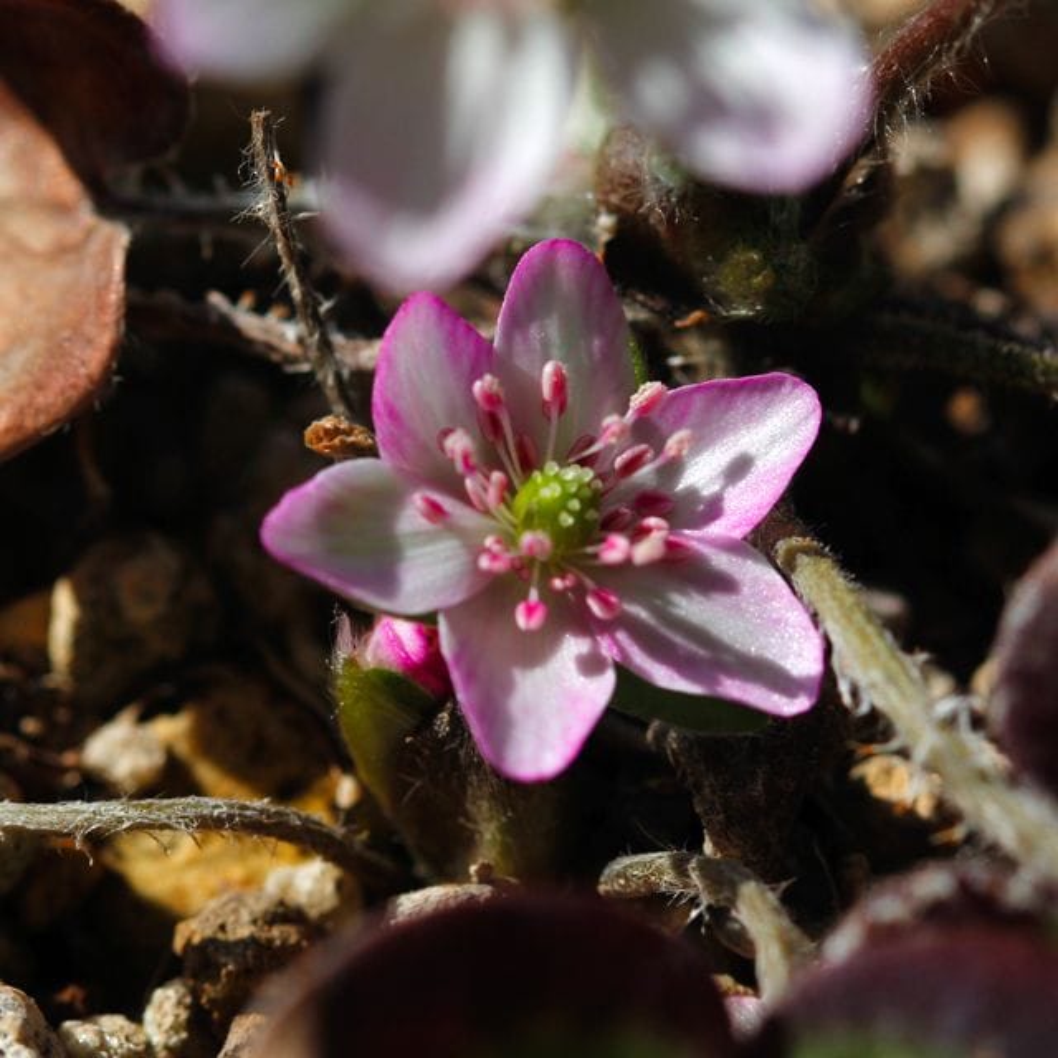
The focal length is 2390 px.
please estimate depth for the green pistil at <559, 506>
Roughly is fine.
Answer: I'd say 4 inches.
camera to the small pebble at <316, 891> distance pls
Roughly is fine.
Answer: Somewhere near 4 inches.
